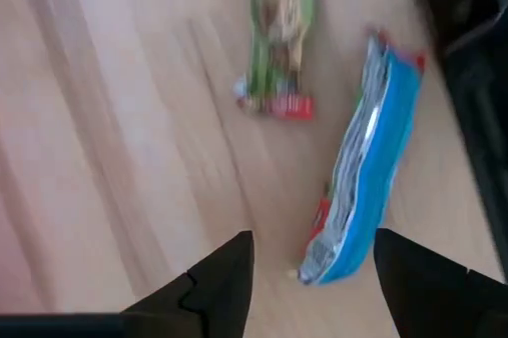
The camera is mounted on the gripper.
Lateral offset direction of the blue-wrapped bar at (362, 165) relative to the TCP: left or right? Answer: Hmm, right.
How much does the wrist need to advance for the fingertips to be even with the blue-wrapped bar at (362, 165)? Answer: Still 1.2 in.
